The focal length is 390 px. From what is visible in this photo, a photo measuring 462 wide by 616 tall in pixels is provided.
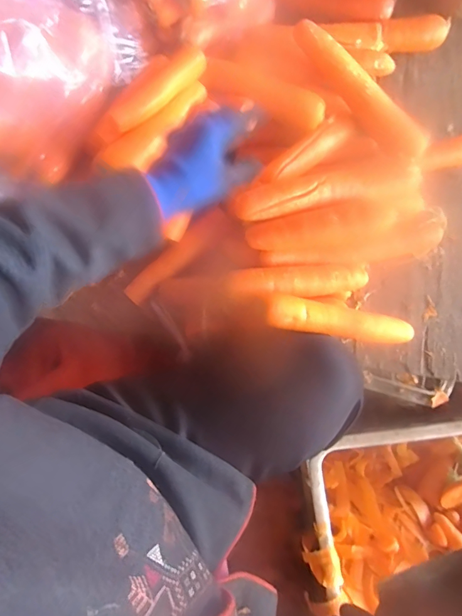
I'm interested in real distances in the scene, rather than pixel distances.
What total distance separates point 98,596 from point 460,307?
568 millimetres

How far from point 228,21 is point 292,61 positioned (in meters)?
0.122

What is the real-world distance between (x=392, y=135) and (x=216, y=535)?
1.772 ft

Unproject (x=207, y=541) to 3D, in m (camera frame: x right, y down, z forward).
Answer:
(-0.021, 0.207, 0.347)

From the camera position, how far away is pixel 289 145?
0.553m

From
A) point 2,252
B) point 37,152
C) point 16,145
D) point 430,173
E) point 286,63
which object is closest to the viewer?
point 2,252

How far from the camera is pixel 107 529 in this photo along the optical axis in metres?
0.206

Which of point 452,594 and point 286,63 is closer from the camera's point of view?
point 452,594

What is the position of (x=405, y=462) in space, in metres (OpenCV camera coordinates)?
(0.276, 0.243, 0.618)

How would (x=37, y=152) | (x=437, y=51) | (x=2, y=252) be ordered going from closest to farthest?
1. (x=2, y=252)
2. (x=37, y=152)
3. (x=437, y=51)

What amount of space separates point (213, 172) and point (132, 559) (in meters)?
0.325

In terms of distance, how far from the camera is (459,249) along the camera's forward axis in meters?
0.587

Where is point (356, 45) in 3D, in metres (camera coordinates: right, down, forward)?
(0.184, -0.385, 0.574)

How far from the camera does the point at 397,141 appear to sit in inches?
21.47

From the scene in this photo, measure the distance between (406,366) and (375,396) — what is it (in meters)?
0.282

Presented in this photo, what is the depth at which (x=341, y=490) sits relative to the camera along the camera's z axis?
578 mm

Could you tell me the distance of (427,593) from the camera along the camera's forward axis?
15.55 inches

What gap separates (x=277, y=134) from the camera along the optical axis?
0.545 m

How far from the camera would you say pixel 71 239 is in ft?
1.078

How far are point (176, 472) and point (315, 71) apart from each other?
52.6cm

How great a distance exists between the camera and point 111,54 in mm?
395

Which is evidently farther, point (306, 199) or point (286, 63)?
point (286, 63)

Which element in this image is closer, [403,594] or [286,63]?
[403,594]
